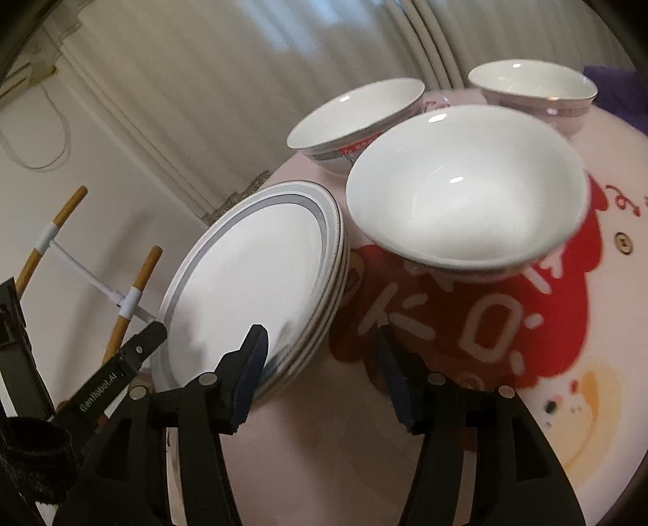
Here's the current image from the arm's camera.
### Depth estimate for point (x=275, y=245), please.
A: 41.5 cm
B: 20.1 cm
B

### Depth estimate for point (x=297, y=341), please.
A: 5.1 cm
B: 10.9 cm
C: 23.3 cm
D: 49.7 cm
B

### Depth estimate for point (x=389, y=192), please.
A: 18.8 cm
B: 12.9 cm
B

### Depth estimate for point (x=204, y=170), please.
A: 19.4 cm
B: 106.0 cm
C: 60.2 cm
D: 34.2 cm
B

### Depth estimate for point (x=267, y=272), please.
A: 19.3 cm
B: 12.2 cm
A

